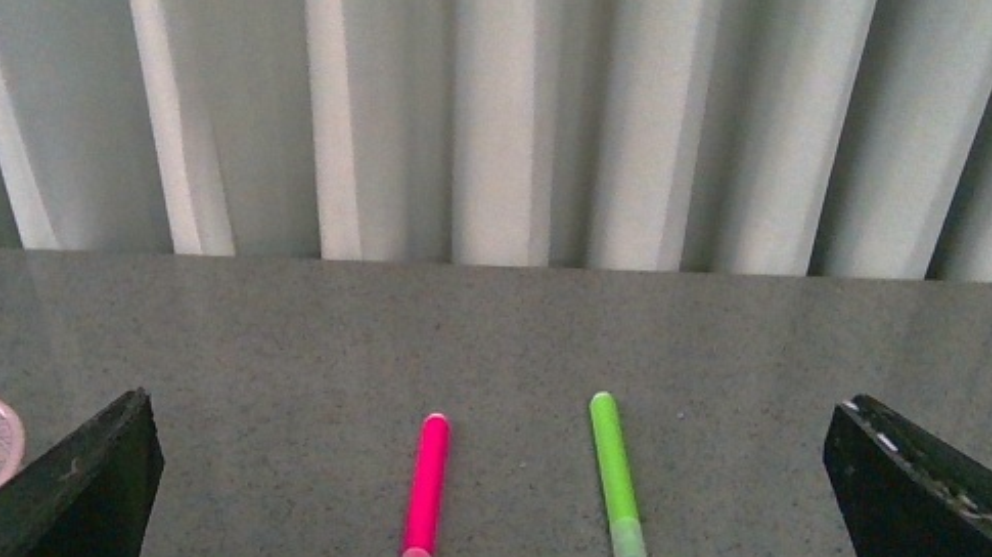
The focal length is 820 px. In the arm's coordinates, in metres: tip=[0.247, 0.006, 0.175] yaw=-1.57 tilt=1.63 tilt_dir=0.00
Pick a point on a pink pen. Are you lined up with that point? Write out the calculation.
Pink pen: pixel (422, 521)
Going straight down, the gripper lands: below the image
Offset right in the image ≈ -0.010 m
Offset up in the image ≈ 0.221 m
Image right, in the arm's axes = (cos(yaw), sin(yaw)) = (cos(-1.57), sin(-1.57)) = (0.001, -1.000)
Image up, in the arm's axes = (-sin(yaw), cos(yaw)) = (1.000, 0.001)
Move = offset right · image right + offset up · image up = -0.010 · (0.001, -1.000) + 0.221 · (1.000, 0.001) = (0.221, 0.010) m
Goal = tip + move = (0.247, 0.006) + (0.221, 0.010) = (0.468, 0.016) m
Distance to move = √(0.221² + 0.010²) = 0.221 m
Lined up (within 0.02 m)? 0.221 ≥ 0.02, so no
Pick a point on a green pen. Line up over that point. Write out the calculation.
Green pen: pixel (616, 494)
Going straight down, the gripper lands: below the image
Offset right in the image ≈ 0.091 m
Offset up in the image ≈ 0.240 m
Image right, in the arm's axes = (cos(yaw), sin(yaw)) = (cos(-1.57), sin(-1.57)) = (0.001, -1.000)
Image up, in the arm's axes = (-sin(yaw), cos(yaw)) = (1.000, 0.001)
Move = offset right · image right + offset up · image up = 0.091 · (0.001, -1.000) + 0.240 · (1.000, 0.001) = (0.240, -0.091) m
Goal = tip + move = (0.247, 0.006) + (0.240, -0.091) = (0.487, -0.085) m
Distance to move = √(0.240² + (-0.091)²) = 0.257 m
Lined up before the move (within 0.02 m)? 0.257 ≥ 0.02, so no
